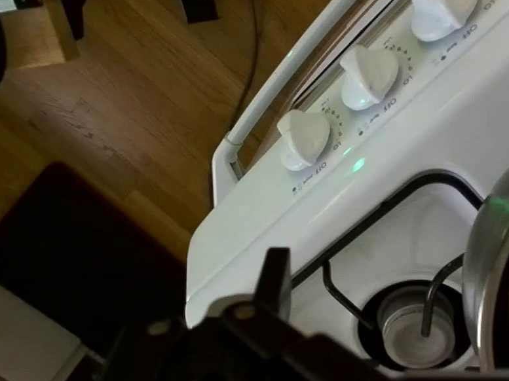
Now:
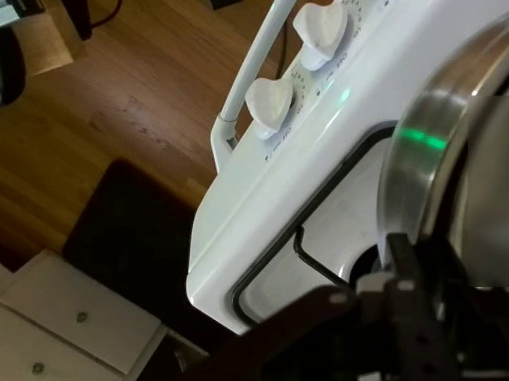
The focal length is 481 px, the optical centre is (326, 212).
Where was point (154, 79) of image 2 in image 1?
[110, 84]
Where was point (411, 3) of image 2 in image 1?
[474, 63]
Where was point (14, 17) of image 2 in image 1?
[10, 7]
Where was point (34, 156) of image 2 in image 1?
out of view
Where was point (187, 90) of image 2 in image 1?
[144, 100]
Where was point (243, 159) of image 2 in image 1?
[261, 186]
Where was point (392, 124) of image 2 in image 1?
[439, 172]
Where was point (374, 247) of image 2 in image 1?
[391, 287]
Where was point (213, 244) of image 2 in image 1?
[223, 272]
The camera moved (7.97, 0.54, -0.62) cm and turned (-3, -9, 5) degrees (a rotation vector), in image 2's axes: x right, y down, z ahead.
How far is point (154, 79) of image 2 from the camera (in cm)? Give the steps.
Match in image 1: (110, 84)
Lens distortion: small
Without the rotation = (110, 84) rotated by (3, 9, -5) degrees = (182, 80)
Shift in x = 182 - 154 = 28 px
Pixels from centre = 182 - 326 = -144 px
Depth = (focal length * move right - pixels from centre * move ahead) / shift = (481 * 7.97 - (-144) * (-0.62)) / 28 = (3833.57 - 89.28) / 28 = 3744.29 / 28 = 133.7 cm
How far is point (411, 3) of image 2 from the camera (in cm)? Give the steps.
Match in image 1: (474, 63)
Lens distortion: small
Without the rotation = (474, 63) rotated by (3, 9, -5) degrees = (549, 8)
Shift in x = 549 - 411 = 138 px
Pixels from centre = 549 - 326 = 223 px
Depth = (focal length * move right - pixels from centre * move ahead) / shift = (481 * 7.97 - 223 * (-0.62)) / 138 = (3833.57 - (-138.26)) / 138 = 3971.83 / 138 = 28.8 cm
